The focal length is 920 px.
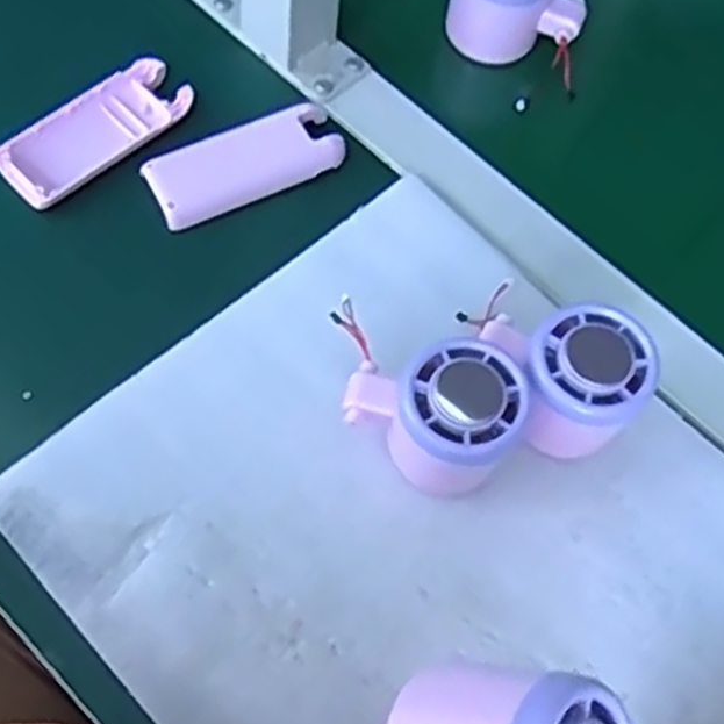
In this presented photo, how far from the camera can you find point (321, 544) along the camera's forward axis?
40.7 cm

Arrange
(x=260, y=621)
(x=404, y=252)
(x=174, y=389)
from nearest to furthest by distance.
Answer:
1. (x=260, y=621)
2. (x=174, y=389)
3. (x=404, y=252)

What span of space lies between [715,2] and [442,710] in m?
0.815

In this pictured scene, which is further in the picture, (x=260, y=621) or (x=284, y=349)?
(x=284, y=349)

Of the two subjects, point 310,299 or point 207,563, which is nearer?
point 207,563

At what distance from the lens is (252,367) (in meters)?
0.441

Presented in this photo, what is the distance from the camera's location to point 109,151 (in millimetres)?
488

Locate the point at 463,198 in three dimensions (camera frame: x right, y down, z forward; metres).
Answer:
(0.054, -0.087, 0.503)

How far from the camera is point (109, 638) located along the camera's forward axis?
1.270ft

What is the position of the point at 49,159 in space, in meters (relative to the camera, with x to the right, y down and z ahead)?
(-0.162, -0.104, 0.479)

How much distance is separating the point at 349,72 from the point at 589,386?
9.92 inches

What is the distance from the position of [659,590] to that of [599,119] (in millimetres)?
646

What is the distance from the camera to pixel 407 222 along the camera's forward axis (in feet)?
1.604

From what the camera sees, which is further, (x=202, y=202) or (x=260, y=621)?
(x=202, y=202)

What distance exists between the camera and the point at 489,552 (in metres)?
0.421

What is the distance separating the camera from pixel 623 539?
426 millimetres

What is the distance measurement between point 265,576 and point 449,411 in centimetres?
10.8

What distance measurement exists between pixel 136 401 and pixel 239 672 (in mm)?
134

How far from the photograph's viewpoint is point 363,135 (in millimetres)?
521

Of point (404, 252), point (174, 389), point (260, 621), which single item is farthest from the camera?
point (404, 252)

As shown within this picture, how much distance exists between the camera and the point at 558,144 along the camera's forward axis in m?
0.966

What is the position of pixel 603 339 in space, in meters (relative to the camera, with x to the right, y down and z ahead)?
(0.104, -0.009, 0.405)

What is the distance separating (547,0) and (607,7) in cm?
39.4
